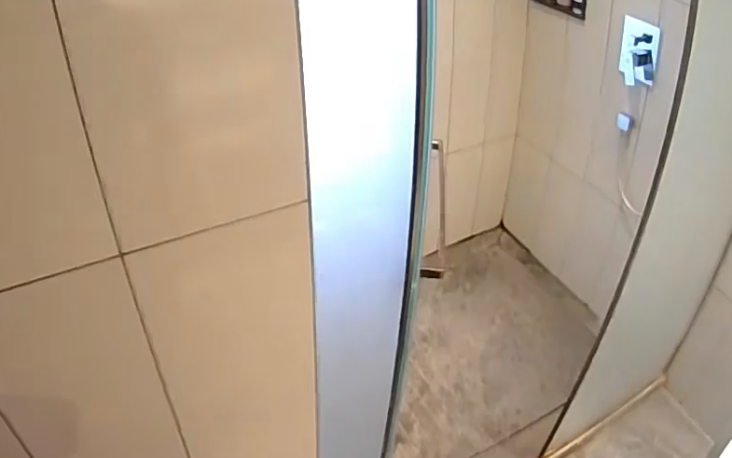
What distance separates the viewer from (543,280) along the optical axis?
7.798 feet

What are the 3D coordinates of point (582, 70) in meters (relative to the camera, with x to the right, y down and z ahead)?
(0.818, -0.565, 1.944)

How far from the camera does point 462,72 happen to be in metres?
2.10

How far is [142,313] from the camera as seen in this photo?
1.869ft

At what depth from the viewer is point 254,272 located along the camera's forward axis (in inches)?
24.25

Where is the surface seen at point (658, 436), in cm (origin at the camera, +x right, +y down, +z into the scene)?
(108.2, 69.9, 175.3)

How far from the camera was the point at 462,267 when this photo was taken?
241.6cm

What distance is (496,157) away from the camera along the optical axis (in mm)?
2439

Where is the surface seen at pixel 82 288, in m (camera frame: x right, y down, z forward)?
(-0.277, 0.060, 0.515)

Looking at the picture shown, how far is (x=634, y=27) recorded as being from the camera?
1675 millimetres

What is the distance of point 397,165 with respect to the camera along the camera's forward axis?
70.6cm

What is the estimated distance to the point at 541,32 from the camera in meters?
2.06
